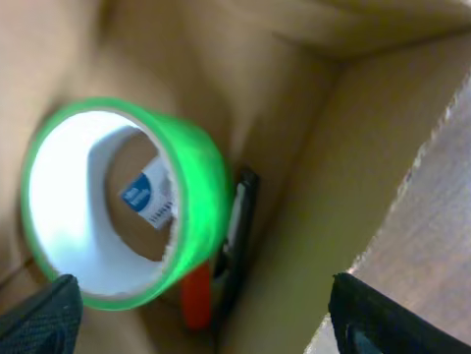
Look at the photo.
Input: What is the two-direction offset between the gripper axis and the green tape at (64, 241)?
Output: To center the green tape at (64, 241) on the tool axis, the gripper moves 7.1 cm left and 2.5 cm down.
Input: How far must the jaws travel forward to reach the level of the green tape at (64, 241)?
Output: Close to 5.6 cm.
